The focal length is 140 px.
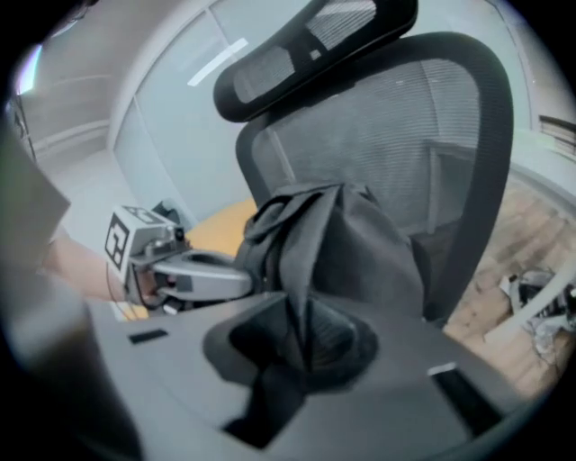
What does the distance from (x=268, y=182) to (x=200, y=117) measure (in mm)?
947

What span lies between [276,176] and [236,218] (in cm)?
36.0

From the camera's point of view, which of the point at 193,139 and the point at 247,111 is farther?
the point at 193,139

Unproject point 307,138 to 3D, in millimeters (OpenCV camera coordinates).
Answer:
(32, -172, 234)

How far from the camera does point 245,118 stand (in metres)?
0.222

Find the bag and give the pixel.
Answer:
(352,243)

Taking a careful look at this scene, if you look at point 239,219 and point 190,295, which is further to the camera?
point 239,219

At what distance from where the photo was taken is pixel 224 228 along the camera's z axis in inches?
21.95

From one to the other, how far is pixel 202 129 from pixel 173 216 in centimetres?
93.0

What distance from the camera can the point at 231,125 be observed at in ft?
2.363

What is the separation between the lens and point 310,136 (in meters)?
0.229

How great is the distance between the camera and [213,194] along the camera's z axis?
1.024m

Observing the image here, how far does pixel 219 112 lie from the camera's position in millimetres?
204

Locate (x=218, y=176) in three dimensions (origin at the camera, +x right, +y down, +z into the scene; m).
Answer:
(-0.554, -0.392, 0.930)

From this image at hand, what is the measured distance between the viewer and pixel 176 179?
996 millimetres

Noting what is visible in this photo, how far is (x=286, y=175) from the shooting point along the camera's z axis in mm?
305

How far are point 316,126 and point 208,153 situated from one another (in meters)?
0.976

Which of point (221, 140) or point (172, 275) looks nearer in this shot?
point (172, 275)
